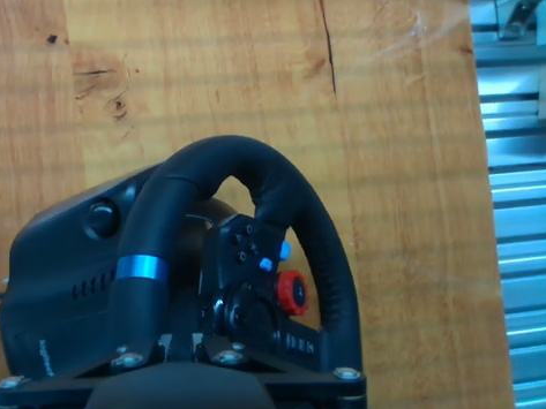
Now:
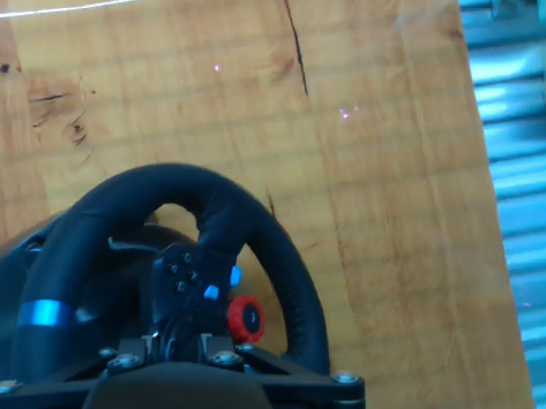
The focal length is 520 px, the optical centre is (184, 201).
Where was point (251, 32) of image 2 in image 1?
[284, 28]
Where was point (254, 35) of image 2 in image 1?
[287, 31]
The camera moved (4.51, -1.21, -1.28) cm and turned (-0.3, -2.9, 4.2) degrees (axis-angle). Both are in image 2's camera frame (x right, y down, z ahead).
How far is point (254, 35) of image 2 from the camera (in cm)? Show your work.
Same point in image 1: (287, 31)
Lens distortion: small
Corrected for the turn = (287, 31) rotated by (0.3, 2.9, -4.2) degrees = (302, 18)
Shift in x = 302 - 254 = 48 px
Pixels from centre = 302 - 184 = 118 px
Depth = (focal length * move right - pixels from centre * move ahead) / shift = (520 * 4.51 - 118 * (-1.28)) / 48 = (2345.2 - (-151.04)) / 48 = 2496.24 / 48 = 52.0 cm
